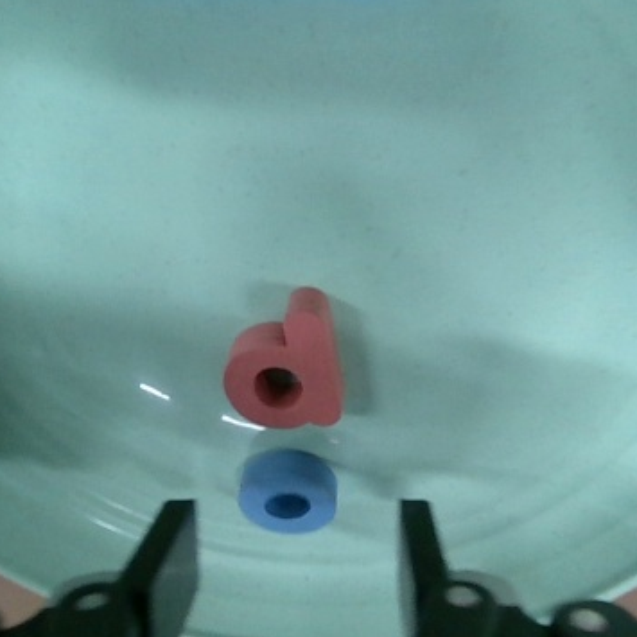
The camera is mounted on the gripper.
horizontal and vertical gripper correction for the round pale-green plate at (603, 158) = right: 57 millimeters / up: 86 millimeters
